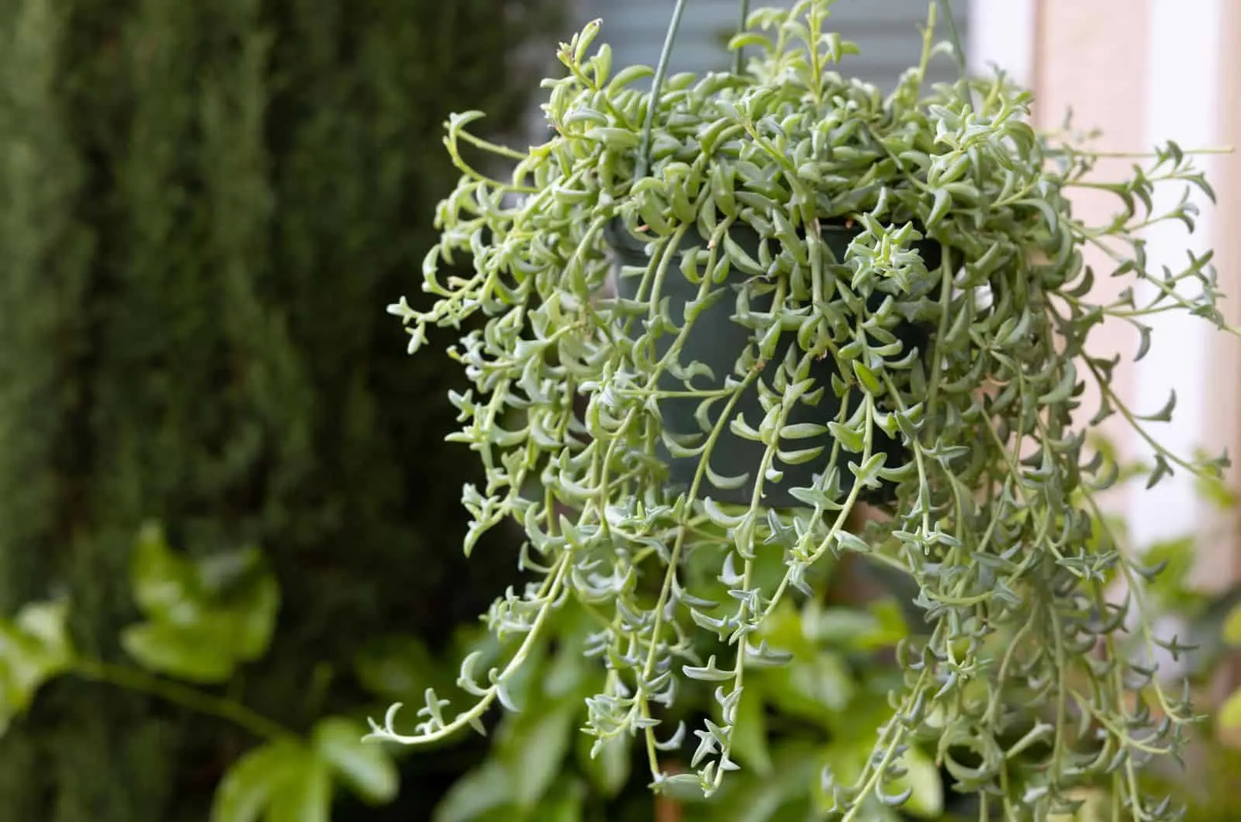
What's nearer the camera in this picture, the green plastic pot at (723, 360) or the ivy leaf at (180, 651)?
green plastic pot
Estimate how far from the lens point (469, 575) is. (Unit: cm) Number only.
137.1
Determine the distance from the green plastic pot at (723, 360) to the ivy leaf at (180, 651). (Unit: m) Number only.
0.562
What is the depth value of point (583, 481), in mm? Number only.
767
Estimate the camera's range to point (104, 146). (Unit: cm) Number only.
117.9
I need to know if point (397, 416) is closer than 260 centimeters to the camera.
Yes.
